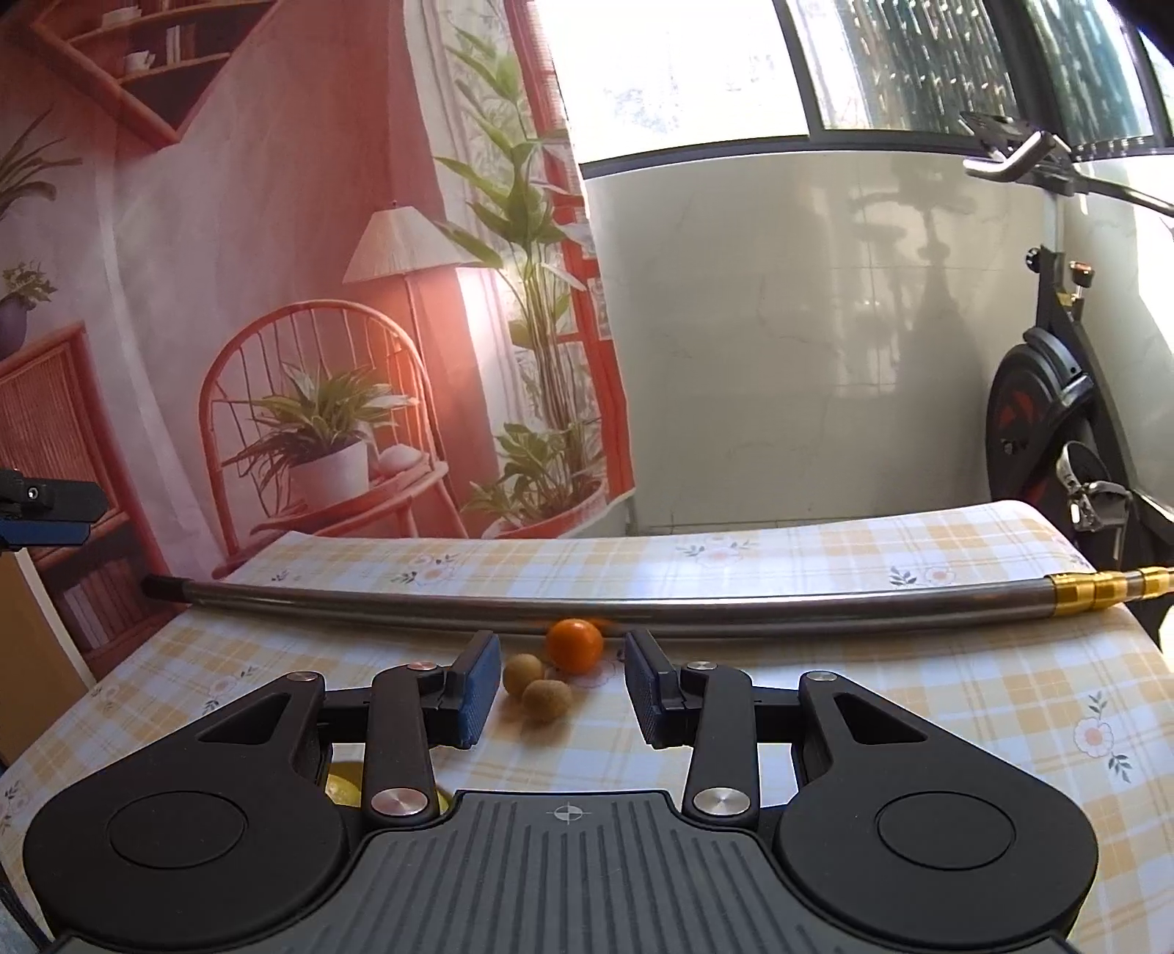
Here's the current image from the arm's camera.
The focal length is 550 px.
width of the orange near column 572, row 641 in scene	3.7 cm
